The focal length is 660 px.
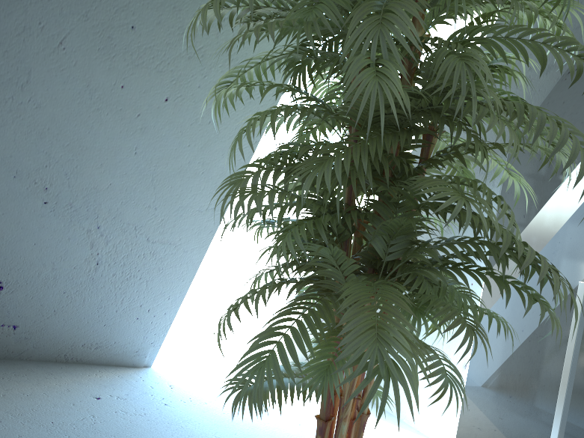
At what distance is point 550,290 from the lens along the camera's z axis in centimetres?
262

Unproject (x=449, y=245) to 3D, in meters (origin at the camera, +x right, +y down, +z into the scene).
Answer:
(0.34, 0.06, 1.44)

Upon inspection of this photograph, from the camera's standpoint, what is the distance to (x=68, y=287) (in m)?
2.85

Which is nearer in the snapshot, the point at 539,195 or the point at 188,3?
the point at 188,3

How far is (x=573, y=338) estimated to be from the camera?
7.70 ft

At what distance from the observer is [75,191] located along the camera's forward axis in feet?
8.23

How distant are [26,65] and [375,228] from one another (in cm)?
129

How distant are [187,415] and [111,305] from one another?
1.99ft

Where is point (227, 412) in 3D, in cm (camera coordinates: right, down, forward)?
(-28, 84, 292)

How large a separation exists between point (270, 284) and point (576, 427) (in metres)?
1.43

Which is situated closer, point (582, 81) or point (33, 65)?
point (33, 65)

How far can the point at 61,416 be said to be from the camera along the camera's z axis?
2503 mm

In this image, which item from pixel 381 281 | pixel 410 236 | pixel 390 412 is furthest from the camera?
pixel 390 412

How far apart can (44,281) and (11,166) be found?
0.62 metres

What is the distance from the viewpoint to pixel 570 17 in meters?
1.83

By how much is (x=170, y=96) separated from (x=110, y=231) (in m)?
0.68

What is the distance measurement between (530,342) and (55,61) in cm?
206

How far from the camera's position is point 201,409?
9.49 feet

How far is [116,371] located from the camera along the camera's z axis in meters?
3.19

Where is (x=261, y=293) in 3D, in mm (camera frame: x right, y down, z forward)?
(-77, 188, 1673)

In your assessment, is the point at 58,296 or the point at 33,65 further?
the point at 58,296

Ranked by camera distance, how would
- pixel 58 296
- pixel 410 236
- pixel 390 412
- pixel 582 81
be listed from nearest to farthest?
pixel 410 236 < pixel 582 81 < pixel 58 296 < pixel 390 412

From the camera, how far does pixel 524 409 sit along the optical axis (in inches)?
104
